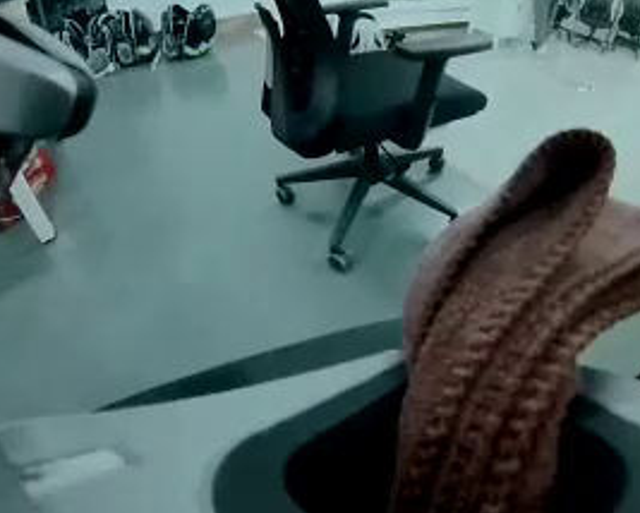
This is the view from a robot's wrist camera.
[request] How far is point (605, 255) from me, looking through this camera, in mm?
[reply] Somewhere near 65 millimetres.
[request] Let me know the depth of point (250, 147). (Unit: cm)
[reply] The depth is 164.8 centimetres.
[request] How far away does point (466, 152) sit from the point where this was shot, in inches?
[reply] Estimated at 74.2 inches.
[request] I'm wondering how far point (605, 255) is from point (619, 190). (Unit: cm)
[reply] It's about 215.5 centimetres.
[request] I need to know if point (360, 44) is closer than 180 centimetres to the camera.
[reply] No
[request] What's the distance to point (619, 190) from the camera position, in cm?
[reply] Close to 151.8 centimetres.
